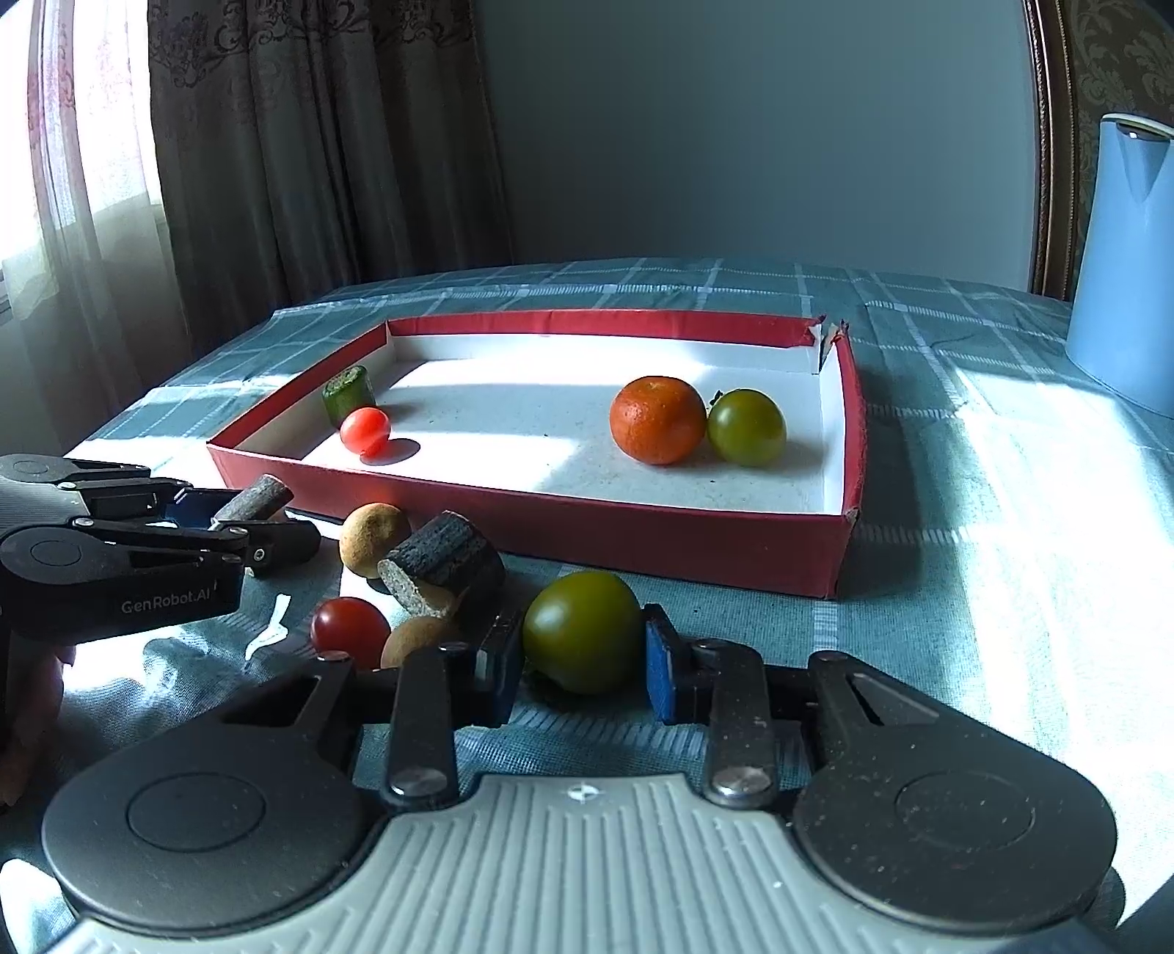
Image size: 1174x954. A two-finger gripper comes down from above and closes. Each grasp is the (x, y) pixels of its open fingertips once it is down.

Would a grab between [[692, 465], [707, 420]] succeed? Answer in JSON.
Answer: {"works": true}

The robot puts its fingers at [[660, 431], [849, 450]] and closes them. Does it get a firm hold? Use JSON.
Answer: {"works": false, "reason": "finger_hits_object"}

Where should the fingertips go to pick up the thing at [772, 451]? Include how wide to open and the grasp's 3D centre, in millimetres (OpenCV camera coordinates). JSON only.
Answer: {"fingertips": [[598, 442], [790, 435]], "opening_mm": 90, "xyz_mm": [53, -23, 249]}

